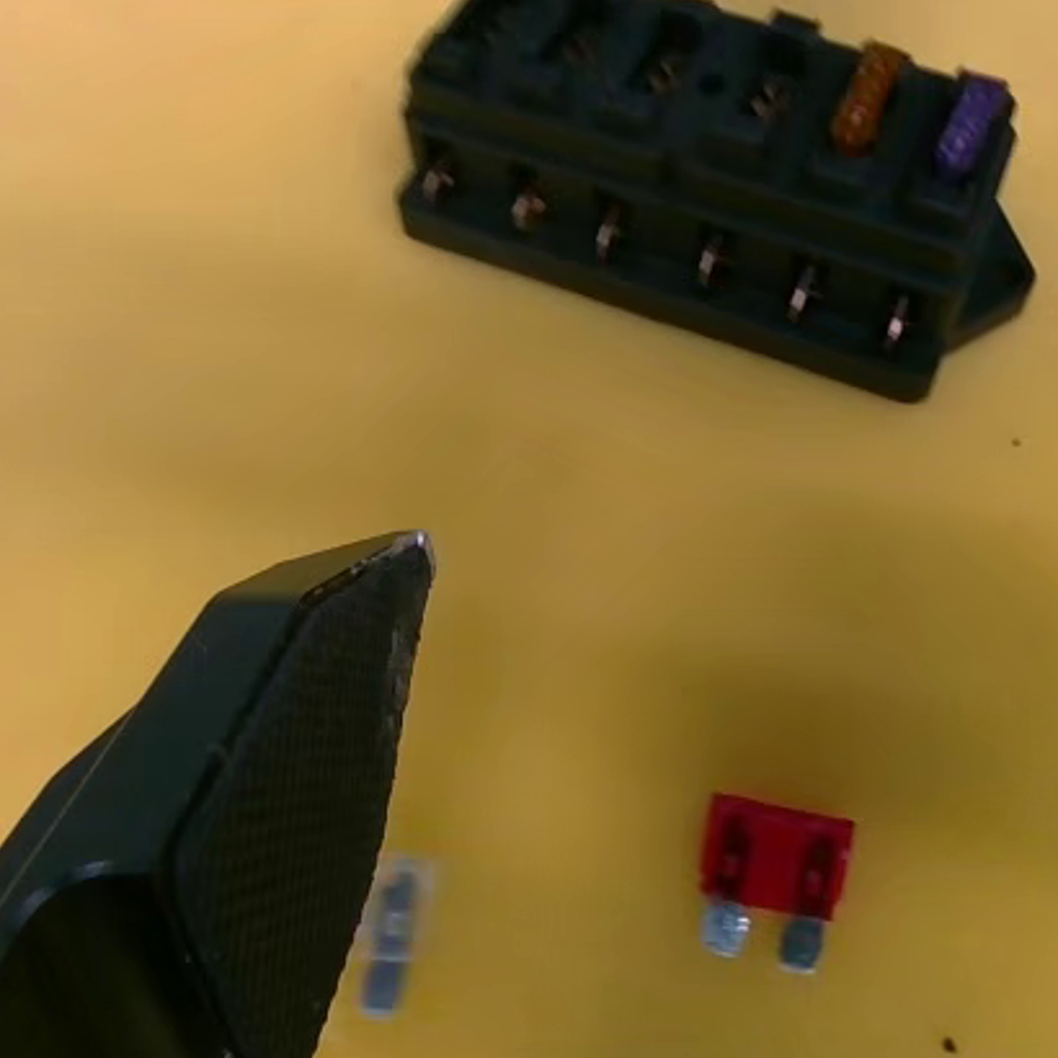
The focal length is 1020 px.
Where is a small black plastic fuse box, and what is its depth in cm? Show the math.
Position in the image: (620, 140)
Edges: (416, 63), (1033, 270)
Apparent size = sqrt((1033 - 416)^2 + (270 - 63)^2) = 651 px
Actual size: about 10.1 cm
Depth = focal length * actual size / apparent size = 1020 * 10.1 / 651 = 15.8 cm
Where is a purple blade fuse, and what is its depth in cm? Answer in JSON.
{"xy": [981, 101], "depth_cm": 14.4}
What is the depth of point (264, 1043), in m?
0.065
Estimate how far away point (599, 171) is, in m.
0.153
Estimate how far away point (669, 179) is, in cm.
15.1
